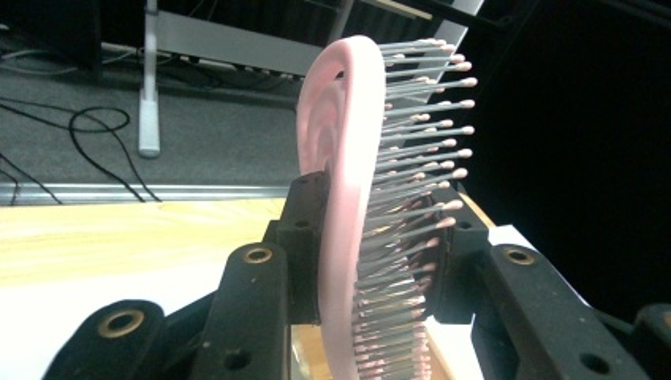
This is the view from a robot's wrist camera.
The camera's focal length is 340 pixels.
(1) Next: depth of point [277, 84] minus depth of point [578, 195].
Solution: The front-to-back separation from point [578, 195] back to point [277, 84] is 0.957 metres.
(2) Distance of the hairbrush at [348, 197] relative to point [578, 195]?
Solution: The real-world distance between point [578, 195] and the hairbrush at [348, 197] is approximately 1.264 metres.
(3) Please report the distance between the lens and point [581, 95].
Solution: Point [581, 95] appears at a camera distance of 1.068 metres.
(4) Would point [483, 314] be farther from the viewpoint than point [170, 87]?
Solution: no
